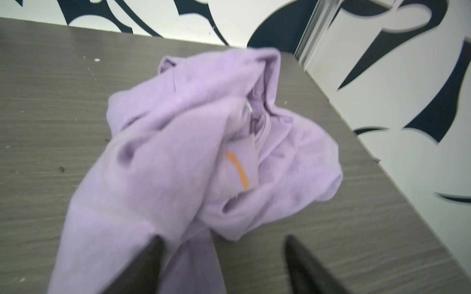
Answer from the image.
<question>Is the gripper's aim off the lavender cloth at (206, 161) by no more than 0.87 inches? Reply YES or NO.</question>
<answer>NO</answer>
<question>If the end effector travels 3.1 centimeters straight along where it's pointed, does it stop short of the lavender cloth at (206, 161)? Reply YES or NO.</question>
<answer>NO</answer>
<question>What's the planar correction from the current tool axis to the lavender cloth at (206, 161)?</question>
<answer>left: 0.4 inches / up: 1.6 inches</answer>
